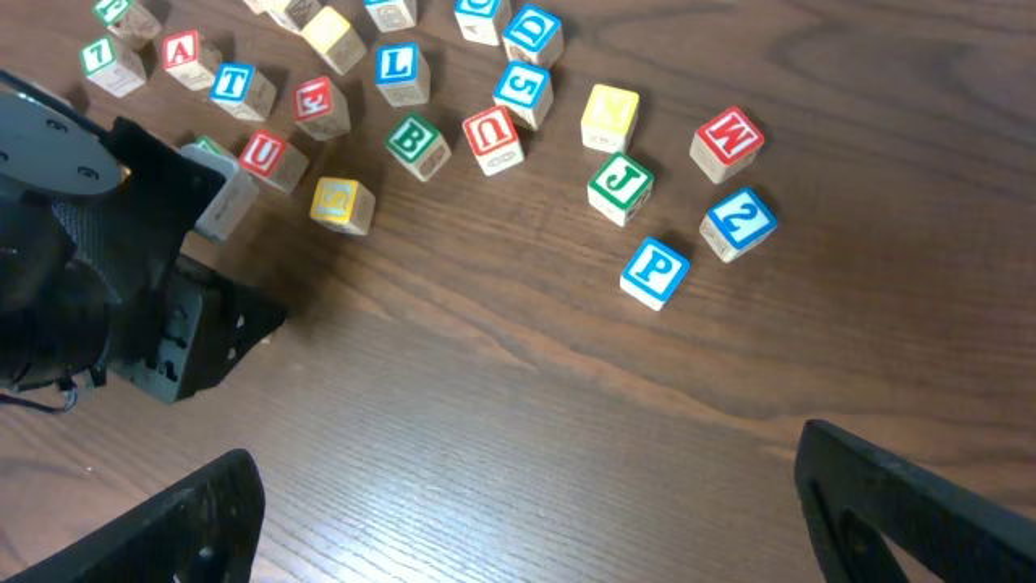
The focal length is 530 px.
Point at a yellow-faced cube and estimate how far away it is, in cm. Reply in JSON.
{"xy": [609, 119], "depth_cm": 33.3}
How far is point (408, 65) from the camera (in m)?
0.367
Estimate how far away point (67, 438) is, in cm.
38.8
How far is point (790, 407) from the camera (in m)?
0.308
